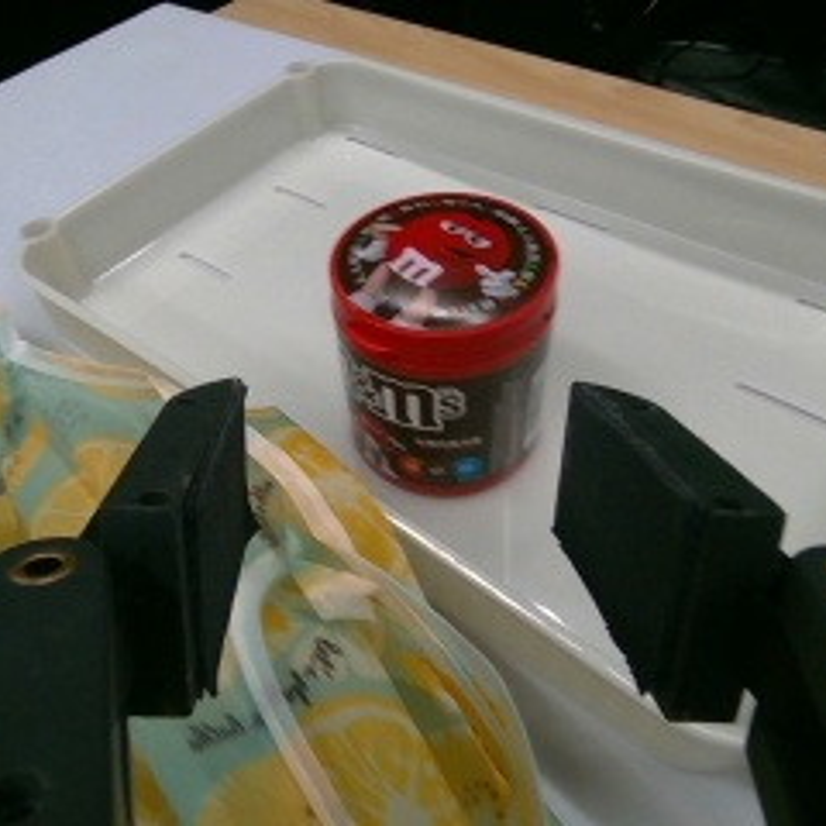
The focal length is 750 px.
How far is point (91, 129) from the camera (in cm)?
44.7
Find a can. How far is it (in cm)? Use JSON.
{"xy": [445, 339], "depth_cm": 19.1}
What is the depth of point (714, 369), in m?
0.267
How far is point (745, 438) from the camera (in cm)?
24.6
